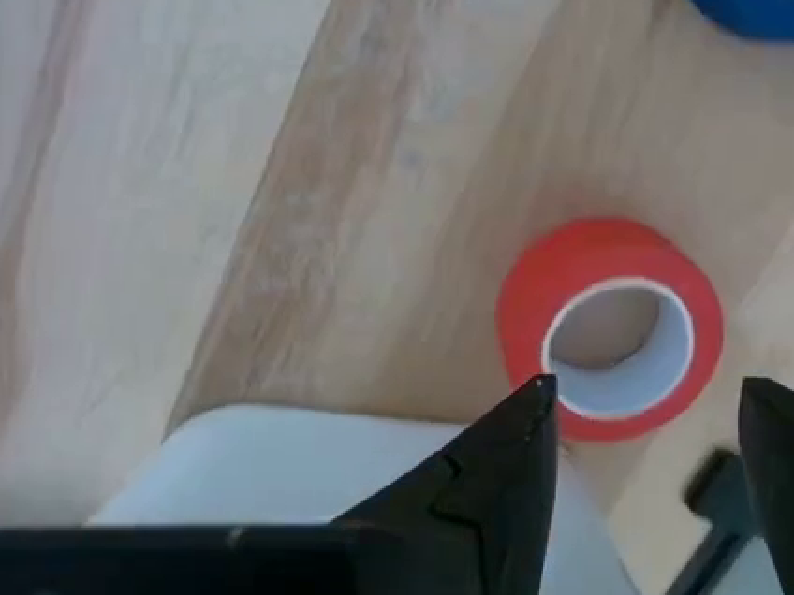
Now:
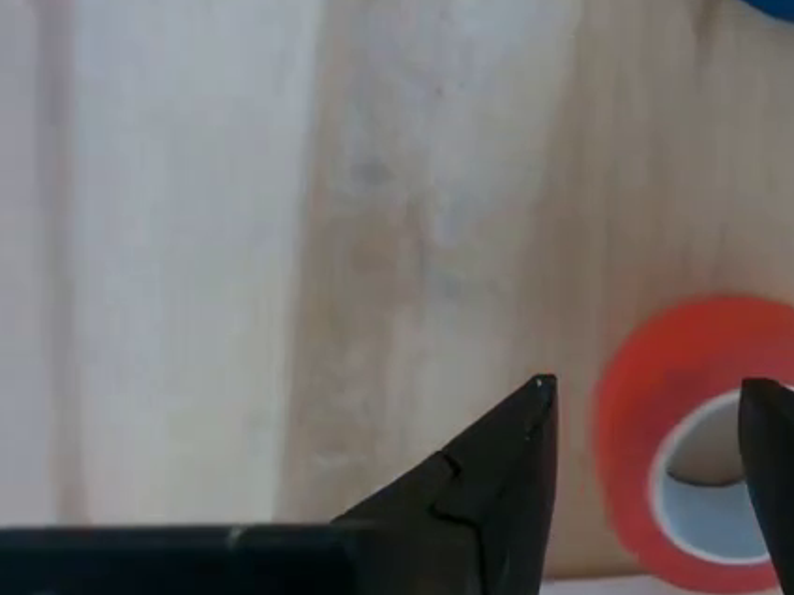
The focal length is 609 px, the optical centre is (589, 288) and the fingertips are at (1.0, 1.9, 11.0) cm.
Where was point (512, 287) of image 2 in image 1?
[466, 171]
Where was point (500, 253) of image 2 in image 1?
[462, 140]
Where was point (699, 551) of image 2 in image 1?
[581, 410]
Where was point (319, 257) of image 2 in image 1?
[312, 103]
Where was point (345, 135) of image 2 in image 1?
[364, 7]
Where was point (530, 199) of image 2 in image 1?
[500, 103]
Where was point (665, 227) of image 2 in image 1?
[594, 154]
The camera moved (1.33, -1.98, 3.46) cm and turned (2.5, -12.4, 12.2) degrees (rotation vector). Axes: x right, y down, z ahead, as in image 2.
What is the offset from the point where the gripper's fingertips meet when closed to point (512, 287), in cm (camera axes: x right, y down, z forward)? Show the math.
Same point in image 1: (466, 171)
Lens distortion: small
With the camera's turn undone = (466, 171) rotated by (-2.5, 12.4, -12.2) degrees = (580, 215)
Shift in y = 215 - 287 = -72 px
Pixels from centre = 215 - 288 = -73 px
Depth = (focal length * move down - pixels from centre * move ahead) / shift = (609 * (-1.98) - (-73) * 3.46) / (-72) = (-1205.82 - (-252.58)) / (-72) = -953.24 / (-72) = 13.2 cm
Right of the camera = (x - centre x) * depth / focal length = (512 - 589) * 13.2 / 609 = -1.7 cm
Down from the camera = (y - centre y) * depth / focal length = (287 - 288) * 13.2 / 609 = 0.0 cm
Offset = (right, down, depth) - fingertips = (-1.7, 0.0, 13.2) - (1.0, 1.9, 11.0) = (-2.7, -1.9, 2.2) cm
Between the fingers? no
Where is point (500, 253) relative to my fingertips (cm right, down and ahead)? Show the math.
Same point in image 1: (462, 140)
Lens distortion: small
With the camera's turn undone = (462, 140) rotated by (-2.5, 12.4, -12.2) degrees = (571, 187)
Shift in x = 571 - 500 = 71 px
Pixels from centre = 571 - 589 = -18 px
Depth = (focal length * move right - pixels from centre * move ahead) / shift = (609 * 1.33 - (-18) * 3.46) / 71 = (809.97 - (-62.28)) / 71 = 872.25 / 71 = 12.3 cm
Right of the camera = (x - centre x) * depth / focal length = (500 - 589) * 12.3 / 609 = -1.8 cm
Down from the camera = (y - centre y) * depth / focal length = (253 - 288) * 12.3 / 609 = -0.7 cm
Offset = (right, down, depth) - fingertips = (-1.8, -0.7, 12.3) - (1.0, 1.9, 11.0) = (-2.8, -2.6, 1.3) cm
Between the fingers? no
